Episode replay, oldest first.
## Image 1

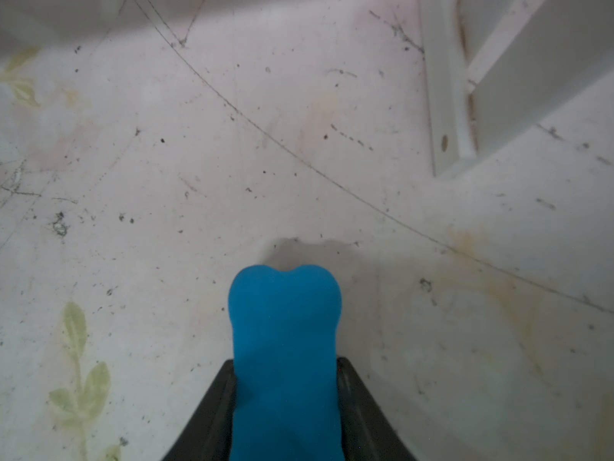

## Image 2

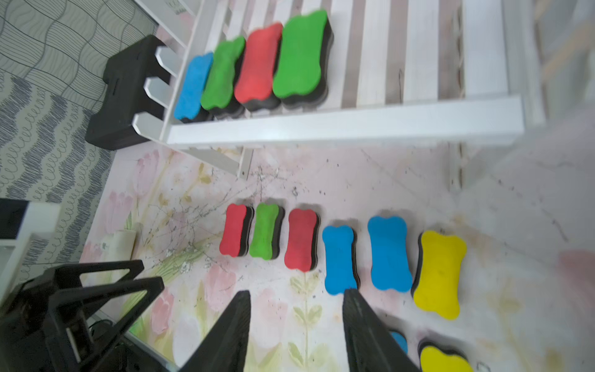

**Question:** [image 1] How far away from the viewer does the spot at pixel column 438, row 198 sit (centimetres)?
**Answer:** around 10.7 centimetres

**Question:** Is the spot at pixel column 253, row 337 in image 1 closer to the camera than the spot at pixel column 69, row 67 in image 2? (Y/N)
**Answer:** Y

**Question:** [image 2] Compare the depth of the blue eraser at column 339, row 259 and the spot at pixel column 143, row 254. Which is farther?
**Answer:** the spot at pixel column 143, row 254

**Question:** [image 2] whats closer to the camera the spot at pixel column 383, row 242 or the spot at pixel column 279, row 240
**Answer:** the spot at pixel column 383, row 242

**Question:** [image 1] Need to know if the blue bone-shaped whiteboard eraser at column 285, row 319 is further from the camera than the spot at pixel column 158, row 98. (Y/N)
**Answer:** N

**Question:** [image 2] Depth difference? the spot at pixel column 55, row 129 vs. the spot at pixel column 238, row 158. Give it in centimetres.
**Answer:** around 11.3 centimetres

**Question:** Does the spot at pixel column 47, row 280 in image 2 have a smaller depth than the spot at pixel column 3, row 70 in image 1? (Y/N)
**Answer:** N

